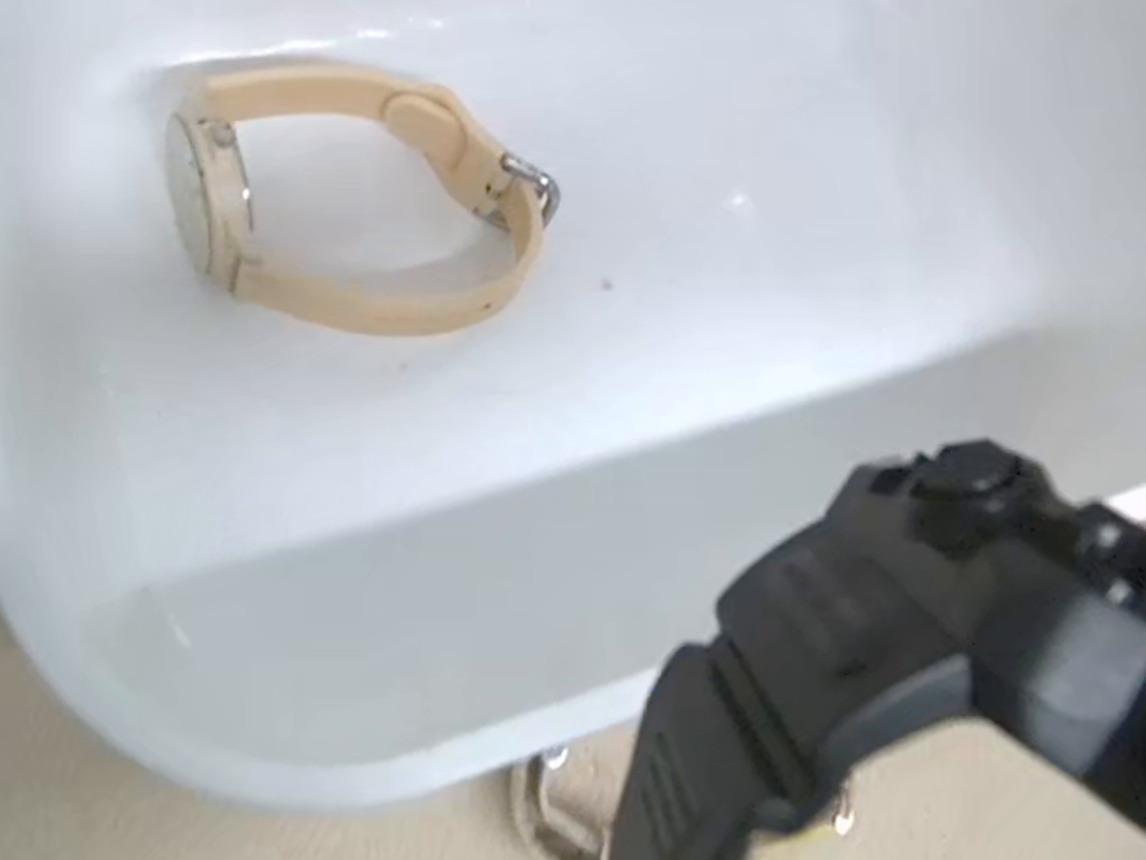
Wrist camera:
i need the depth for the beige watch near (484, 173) 25.4 cm
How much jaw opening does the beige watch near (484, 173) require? 7.5 cm
